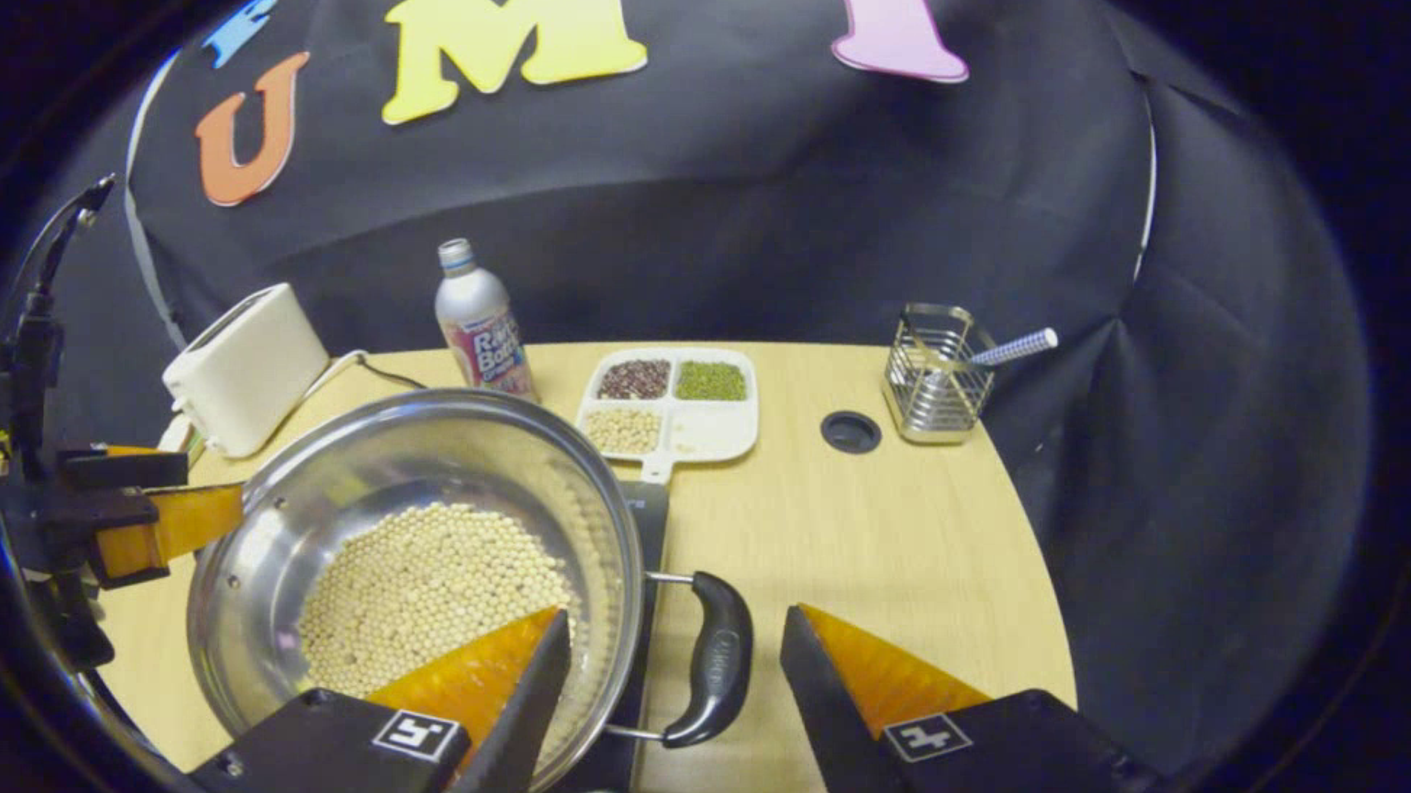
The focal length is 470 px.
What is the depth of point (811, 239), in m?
0.48
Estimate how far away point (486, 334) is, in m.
0.35
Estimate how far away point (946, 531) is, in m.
0.29
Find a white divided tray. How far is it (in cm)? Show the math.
Pixel: (672, 406)
Endpoints: (577, 415), (759, 415)
Size in the image = 759 - 577 = 182 px
Actual size ≈ 15.9 cm
Distance from the camera = focal length · actual size / size in the image = 470 · 15.9 / 182 = 41.1 cm
